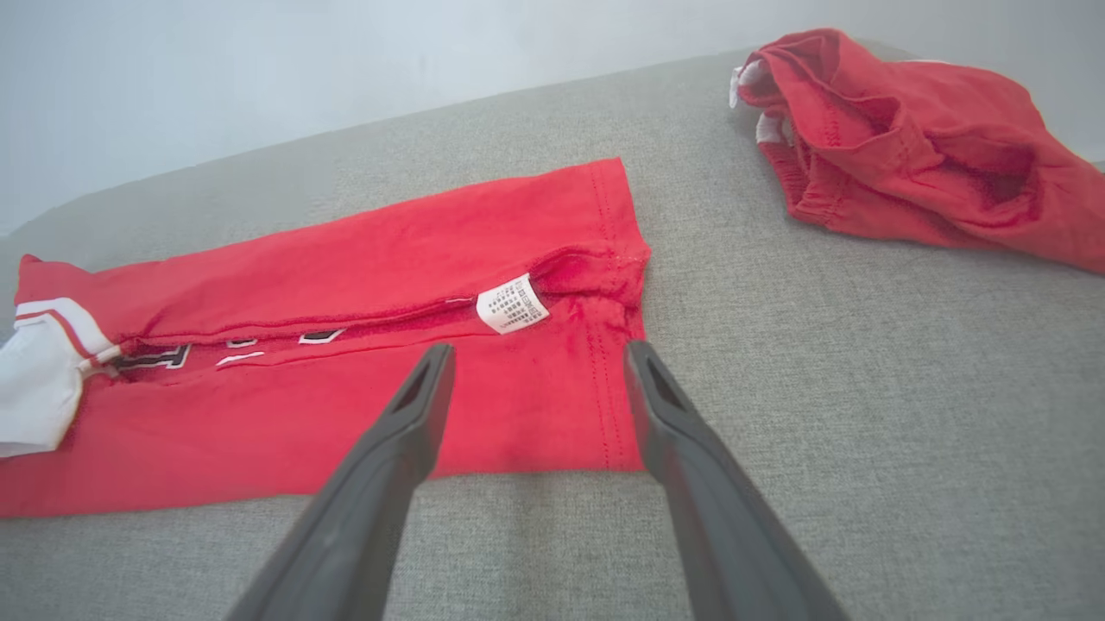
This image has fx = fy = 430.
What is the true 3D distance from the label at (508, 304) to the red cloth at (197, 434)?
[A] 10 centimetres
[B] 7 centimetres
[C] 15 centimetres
C
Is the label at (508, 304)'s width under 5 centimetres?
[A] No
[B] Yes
B
